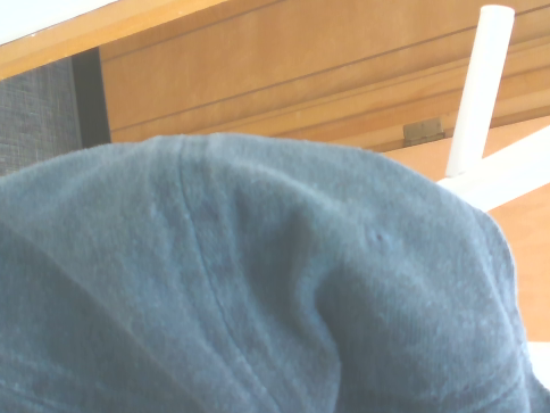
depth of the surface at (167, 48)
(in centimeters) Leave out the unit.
198.5
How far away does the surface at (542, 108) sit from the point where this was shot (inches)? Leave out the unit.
50.1
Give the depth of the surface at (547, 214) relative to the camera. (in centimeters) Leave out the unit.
136.1
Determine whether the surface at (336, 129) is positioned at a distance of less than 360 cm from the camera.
Yes.
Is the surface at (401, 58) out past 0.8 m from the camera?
Yes.
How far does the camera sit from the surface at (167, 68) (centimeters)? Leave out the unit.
198.1
